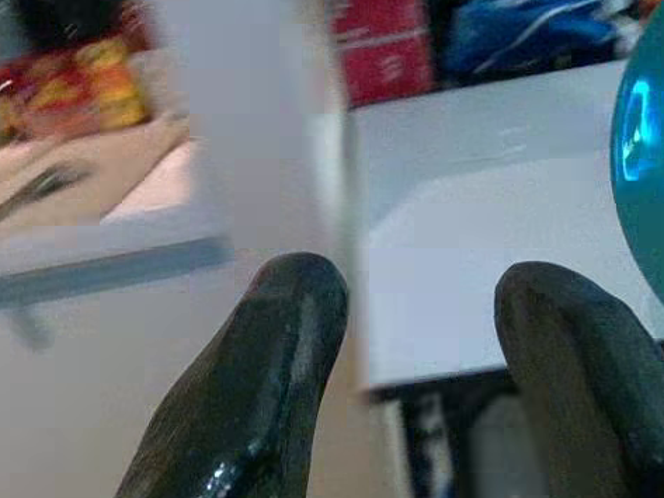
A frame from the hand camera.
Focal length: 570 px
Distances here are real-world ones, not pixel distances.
* **the point at (6,108) → the point at (652,76) length:** 34 inches
* **distance to the point at (6,108) minus distance to the point at (226,118):** 17 inches
* **estimated depth of the point at (27,131):** 34 inches
* **straight-line distance the point at (7,146) to the point at (226,118):** 23 inches
